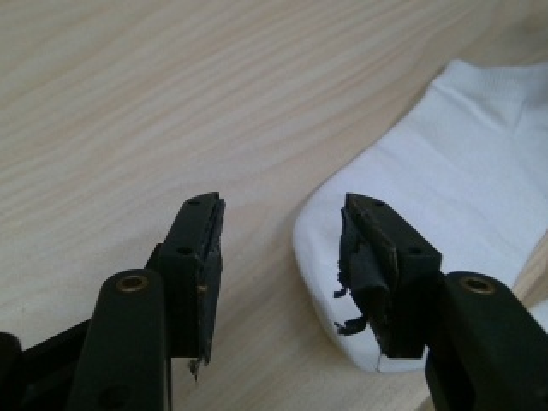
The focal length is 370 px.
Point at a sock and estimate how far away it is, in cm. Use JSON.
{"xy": [490, 158], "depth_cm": 18.0}
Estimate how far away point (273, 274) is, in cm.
14.4
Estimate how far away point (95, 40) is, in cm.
18.3
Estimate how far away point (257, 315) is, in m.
0.137
